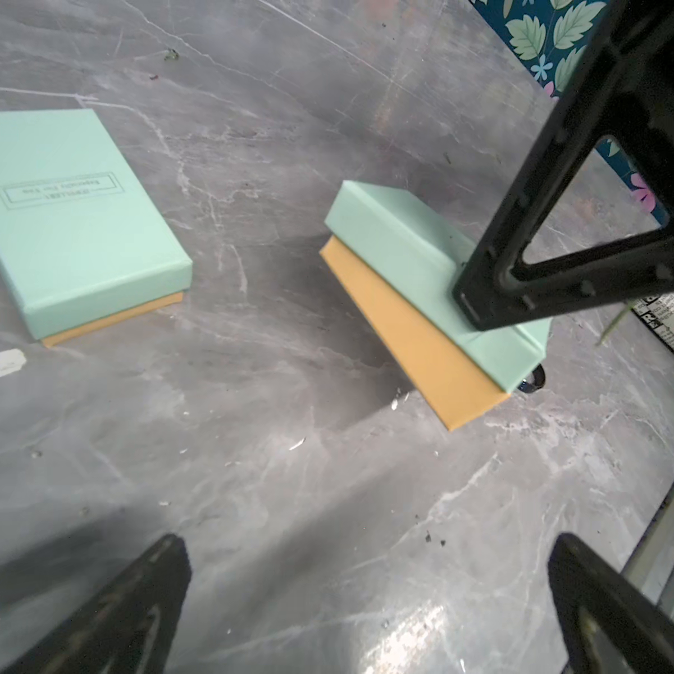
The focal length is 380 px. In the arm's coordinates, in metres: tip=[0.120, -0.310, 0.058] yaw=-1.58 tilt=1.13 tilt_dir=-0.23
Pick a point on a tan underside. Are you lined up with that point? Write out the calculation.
Tan underside: pixel (416, 345)
Spot straight below the gripper: (316, 573)
Error right in the picture ≈ 0.012 m
Error up in the picture ≈ 0.058 m
Picture right, in the arm's axes = (cos(yaw), sin(yaw)) = (cos(-1.58), sin(-1.58)) = (-0.009, -1.000)
Picture up, in the arm's axes = (-sin(yaw), cos(yaw)) = (1.000, -0.009)
Move = error right × picture right + error up × picture up = 0.012 × (-0.009, -1.000) + 0.058 × (1.000, -0.009) = (0.058, -0.013) m
Target = tip + move = (0.120, -0.310) + (0.058, -0.013) = (0.178, -0.323) m
Length of the move = √(0.058² + (-0.013)²) = 0.059 m
Lined up (within 0.02 m)? 0.059 ≥ 0.02, so no
